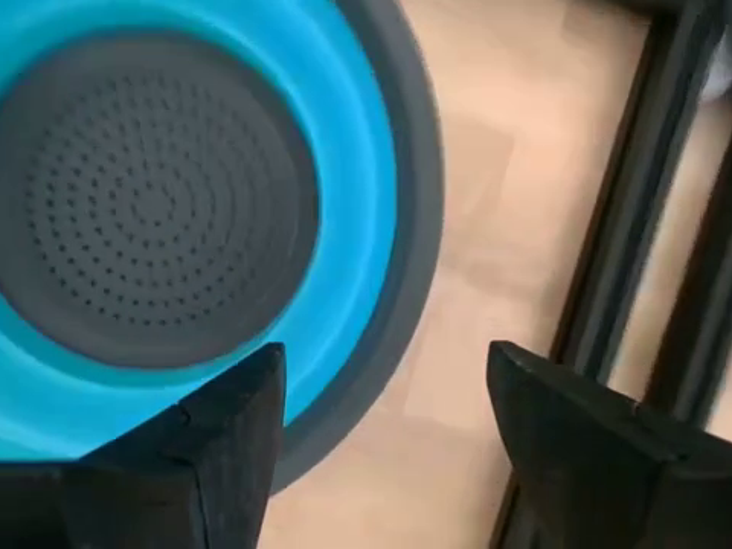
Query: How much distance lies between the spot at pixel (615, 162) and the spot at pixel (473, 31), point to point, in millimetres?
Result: 87 mm
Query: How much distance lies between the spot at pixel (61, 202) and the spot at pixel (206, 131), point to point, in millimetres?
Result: 64 mm
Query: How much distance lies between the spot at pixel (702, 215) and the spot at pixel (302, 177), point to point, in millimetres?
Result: 183 mm
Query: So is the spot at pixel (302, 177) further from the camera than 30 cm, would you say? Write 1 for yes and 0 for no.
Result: 0
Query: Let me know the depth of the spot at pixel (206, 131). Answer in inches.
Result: 7.7 in
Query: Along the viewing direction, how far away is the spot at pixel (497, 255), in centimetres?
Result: 23.0 cm
